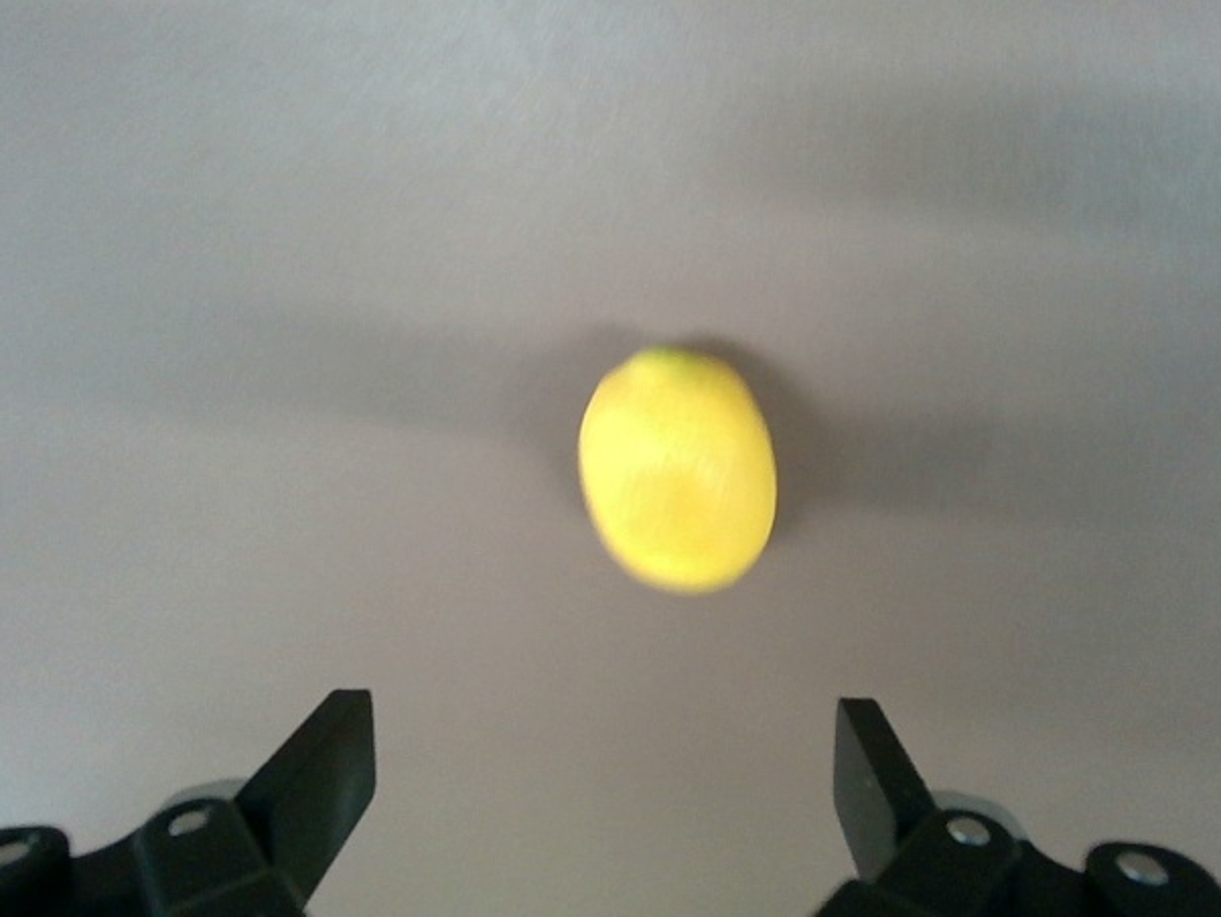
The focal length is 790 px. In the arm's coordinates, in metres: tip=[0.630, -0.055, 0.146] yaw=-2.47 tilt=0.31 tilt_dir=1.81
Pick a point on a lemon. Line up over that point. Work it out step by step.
Lemon: at (676, 467)
Spot straight below the gripper: (661, 525)
Gap right in the picture ≈ 0.005 m
Gap up in the picture ≈ 0.020 m
Picture right, in the arm's axes = (cos(yaw), sin(yaw)) = (cos(-2.47), sin(-2.47)) = (-0.783, -0.622)
Picture up, in the arm's axes = (-sin(yaw), cos(yaw)) = (0.622, -0.783)
Move = gap right × picture right + gap up × picture up = 0.005 × (-0.783, -0.622) + 0.020 × (0.622, -0.783) = (0.009, -0.019) m
Target = tip + move = (0.630, -0.055) + (0.009, -0.019) = (0.639, -0.074) m
Distance to move = √(0.009² + (-0.019)²) = 0.021 m
Lined up before moving (within 0.02 m)? 0.021 ≥ 0.02, so no
